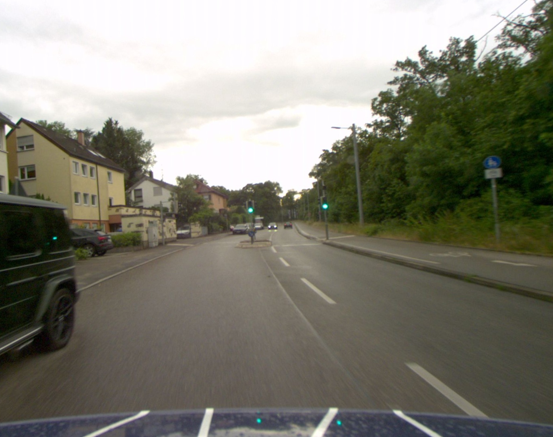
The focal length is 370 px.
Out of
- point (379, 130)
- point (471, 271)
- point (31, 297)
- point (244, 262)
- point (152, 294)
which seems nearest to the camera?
point (31, 297)

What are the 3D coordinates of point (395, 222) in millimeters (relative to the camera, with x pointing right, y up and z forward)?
(7227, -286, 25251)

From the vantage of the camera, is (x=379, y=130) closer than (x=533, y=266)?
No

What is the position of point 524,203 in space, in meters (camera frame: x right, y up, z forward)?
(10.18, 0.63, 17.86)

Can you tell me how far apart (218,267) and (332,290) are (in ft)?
19.1

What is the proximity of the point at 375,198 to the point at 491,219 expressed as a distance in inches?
643

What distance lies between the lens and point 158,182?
5453 centimetres

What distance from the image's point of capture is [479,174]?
18.7 meters

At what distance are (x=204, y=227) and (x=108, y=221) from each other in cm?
1408

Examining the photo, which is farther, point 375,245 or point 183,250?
point 183,250

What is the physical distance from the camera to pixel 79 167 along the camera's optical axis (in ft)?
96.9

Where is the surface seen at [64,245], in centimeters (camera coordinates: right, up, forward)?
(-304, -38, 476)

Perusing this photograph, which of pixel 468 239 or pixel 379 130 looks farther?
pixel 379 130

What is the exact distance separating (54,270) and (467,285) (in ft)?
27.4

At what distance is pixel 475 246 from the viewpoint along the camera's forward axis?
47.9 ft

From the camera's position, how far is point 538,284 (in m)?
8.35

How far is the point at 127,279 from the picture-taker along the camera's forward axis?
36.0 feet

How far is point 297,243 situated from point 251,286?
1646cm

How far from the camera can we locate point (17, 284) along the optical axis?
3.44m

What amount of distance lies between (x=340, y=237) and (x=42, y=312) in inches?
988

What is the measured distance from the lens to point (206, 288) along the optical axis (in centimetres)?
926

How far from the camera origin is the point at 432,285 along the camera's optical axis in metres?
9.37

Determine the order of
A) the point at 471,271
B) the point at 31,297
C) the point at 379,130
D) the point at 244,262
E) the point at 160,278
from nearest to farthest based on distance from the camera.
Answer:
the point at 31,297, the point at 471,271, the point at 160,278, the point at 244,262, the point at 379,130
